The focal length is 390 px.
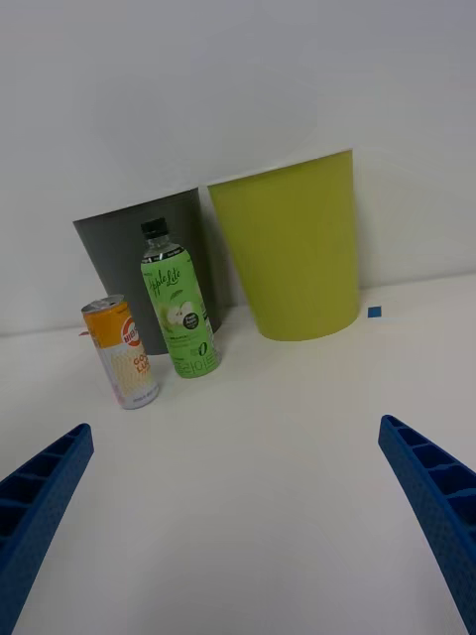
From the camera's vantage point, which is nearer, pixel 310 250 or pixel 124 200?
pixel 310 250

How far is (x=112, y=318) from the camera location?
0.436m

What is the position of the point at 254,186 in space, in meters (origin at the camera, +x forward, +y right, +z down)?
(0.449, 0.020, -0.153)

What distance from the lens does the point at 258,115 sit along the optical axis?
0.580 m

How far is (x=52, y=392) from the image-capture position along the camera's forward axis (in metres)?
0.580

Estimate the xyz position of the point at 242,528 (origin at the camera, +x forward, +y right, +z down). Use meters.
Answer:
(0.283, 0.004, 0.154)

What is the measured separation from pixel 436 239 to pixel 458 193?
7.1 centimetres

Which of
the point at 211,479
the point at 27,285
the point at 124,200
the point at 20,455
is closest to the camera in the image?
the point at 211,479

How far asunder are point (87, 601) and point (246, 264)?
38.9 centimetres

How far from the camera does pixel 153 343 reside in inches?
23.94

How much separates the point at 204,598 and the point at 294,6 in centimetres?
65.6

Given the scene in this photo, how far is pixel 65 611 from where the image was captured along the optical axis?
25.7 cm

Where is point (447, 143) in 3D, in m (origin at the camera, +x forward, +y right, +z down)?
(0.538, 0.295, -0.245)

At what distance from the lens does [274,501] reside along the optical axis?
299 mm

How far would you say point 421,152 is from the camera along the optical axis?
1.807 ft

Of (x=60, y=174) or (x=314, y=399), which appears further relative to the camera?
(x=60, y=174)

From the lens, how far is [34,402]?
0.563 m

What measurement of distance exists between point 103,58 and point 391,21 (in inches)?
16.42

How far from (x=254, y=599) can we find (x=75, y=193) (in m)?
0.690

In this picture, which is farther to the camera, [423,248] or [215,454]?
[423,248]

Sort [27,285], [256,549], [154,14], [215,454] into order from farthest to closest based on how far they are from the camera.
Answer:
[27,285] → [154,14] → [215,454] → [256,549]

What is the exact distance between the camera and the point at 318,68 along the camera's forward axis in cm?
53.4

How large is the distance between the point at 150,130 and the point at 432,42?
417 millimetres
